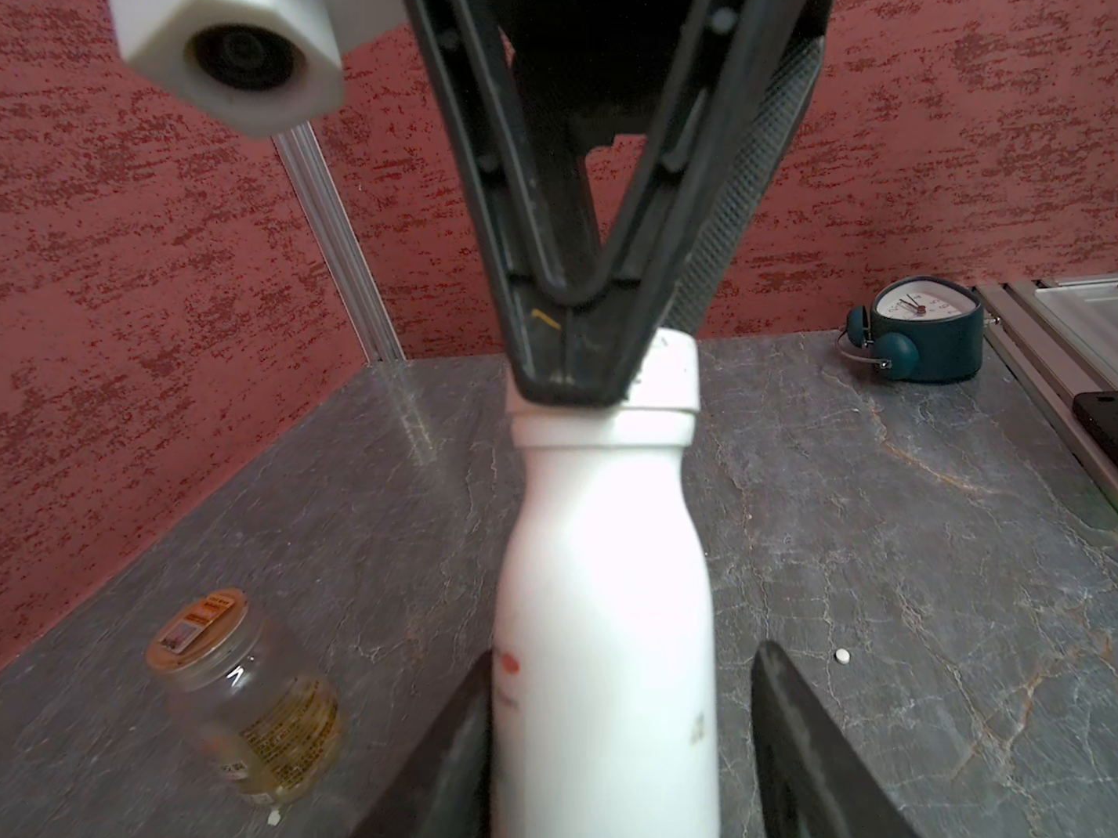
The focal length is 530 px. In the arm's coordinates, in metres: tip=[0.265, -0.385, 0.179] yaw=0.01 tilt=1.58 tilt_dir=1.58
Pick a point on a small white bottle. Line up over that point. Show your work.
Small white bottle: pixel (607, 768)
Where the gripper would land: (625, 678)
Offset right in the picture ≈ 0.001 m
Offset up in the picture ≈ -0.021 m
Picture right, in the arm's axes = (cos(yaw), sin(yaw)) = (cos(0.01), sin(0.01)) = (1.000, 0.010)
Picture up, in the arm's axes = (-sin(yaw), cos(yaw)) = (-0.010, 1.000)
Move = offset right × picture right + offset up × picture up = 0.001 × (1.000, 0.010) + (-0.021) × (-0.010, 1.000) = (0.001, -0.021) m
New position = tip + move = (0.265, -0.385) + (0.001, -0.021) = (0.266, -0.406) m
Distance to move = √(0.001² + (-0.021)²) = 0.021 m
Lined up to begin with (within 0.02 m)? 0.021 ≥ 0.02, so no
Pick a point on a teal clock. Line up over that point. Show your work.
Teal clock: pixel (915, 330)
Where the gripper would land: (625, 678)
Offset right in the picture ≈ 0.211 m
Offset up in the picture ≈ 0.326 m
Picture right, in the arm's axes = (cos(yaw), sin(yaw)) = (cos(0.01), sin(0.01)) = (1.000, 0.010)
Picture up, in the arm's axes = (-sin(yaw), cos(yaw)) = (-0.010, 1.000)
Move = offset right × picture right + offset up × picture up = 0.211 × (1.000, 0.010) + 0.326 × (-0.010, 1.000) = (0.208, 0.328) m
New position = tip + move = (0.265, -0.385) + (0.208, 0.328) = (0.473, -0.057) m
Distance to move = √(0.208² + 0.328²) = 0.388 m
Lined up to begin with (within 0.02 m)? 0.388 ≥ 0.02, so no
